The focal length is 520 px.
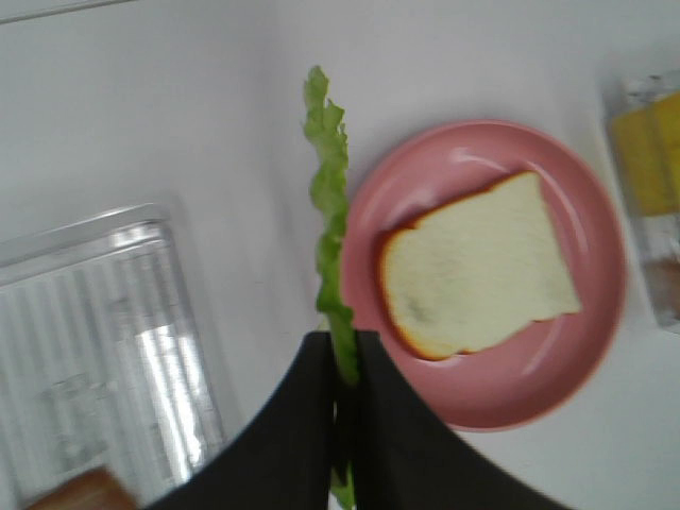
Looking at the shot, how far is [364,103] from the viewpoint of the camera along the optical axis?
37.1cm

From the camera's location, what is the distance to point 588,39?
0.40 m

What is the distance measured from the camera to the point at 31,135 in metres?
0.33

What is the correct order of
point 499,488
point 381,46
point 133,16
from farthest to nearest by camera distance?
point 381,46 > point 133,16 > point 499,488

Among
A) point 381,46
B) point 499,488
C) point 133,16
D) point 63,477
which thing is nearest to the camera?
point 499,488

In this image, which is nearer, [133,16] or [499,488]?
[499,488]

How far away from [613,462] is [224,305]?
0.31 metres

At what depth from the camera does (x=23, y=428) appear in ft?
1.05

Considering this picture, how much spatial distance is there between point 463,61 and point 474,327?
0.19 metres

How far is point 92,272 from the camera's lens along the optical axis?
0.33 metres

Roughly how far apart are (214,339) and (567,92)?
31.4 cm

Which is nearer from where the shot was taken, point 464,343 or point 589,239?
point 464,343

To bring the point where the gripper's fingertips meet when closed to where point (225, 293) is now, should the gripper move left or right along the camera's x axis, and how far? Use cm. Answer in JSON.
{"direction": "left", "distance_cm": 7.4}

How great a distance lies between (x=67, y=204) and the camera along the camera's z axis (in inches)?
13.10

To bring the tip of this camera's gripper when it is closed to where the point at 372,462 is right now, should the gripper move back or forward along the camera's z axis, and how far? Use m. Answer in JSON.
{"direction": "back", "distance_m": 0.046}

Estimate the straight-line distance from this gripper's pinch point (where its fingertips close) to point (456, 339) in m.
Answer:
0.24

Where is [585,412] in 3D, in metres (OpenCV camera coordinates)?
(0.183, 0.133, 0.389)

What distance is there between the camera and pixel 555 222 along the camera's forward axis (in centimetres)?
38.0

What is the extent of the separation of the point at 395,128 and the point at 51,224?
0.23 meters

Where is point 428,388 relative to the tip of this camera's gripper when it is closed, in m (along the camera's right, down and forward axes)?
(0.061, 0.074, 0.234)

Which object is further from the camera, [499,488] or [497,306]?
[497,306]

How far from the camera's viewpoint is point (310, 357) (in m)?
0.10

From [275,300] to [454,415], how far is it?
0.464ft

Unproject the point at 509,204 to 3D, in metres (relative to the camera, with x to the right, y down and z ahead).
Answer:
(0.117, -0.018, 0.358)

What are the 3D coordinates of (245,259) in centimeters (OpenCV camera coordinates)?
(-6.1, 1.9, 35.0)

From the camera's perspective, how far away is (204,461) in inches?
13.15

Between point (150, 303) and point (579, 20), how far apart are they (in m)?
0.37
